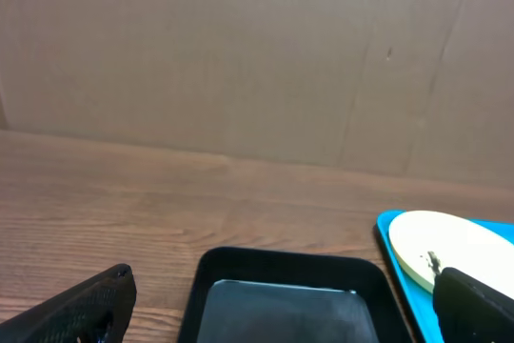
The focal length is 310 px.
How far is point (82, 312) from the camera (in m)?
0.07
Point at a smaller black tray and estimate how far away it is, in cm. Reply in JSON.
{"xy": [324, 300], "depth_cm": 32.1}
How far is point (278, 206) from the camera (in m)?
0.48
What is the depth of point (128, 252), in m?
0.35
